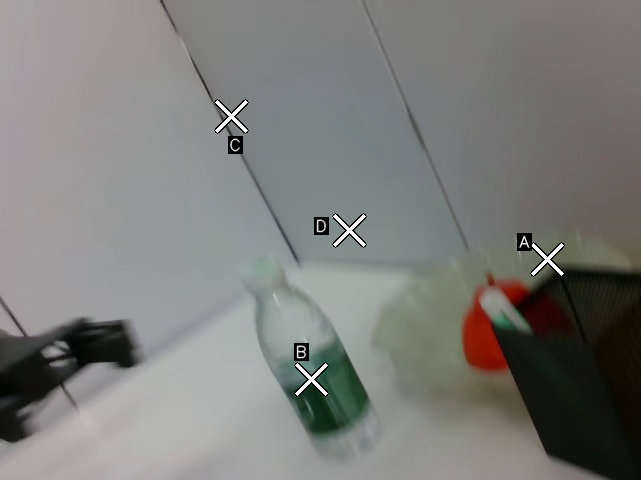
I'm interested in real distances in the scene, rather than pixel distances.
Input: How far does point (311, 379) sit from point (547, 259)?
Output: 25.6 cm
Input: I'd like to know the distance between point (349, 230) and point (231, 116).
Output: 25.9 cm
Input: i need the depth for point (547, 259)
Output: 56.7 cm
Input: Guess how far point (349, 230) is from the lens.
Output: 85.6 cm
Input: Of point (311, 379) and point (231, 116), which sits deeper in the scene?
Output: point (231, 116)
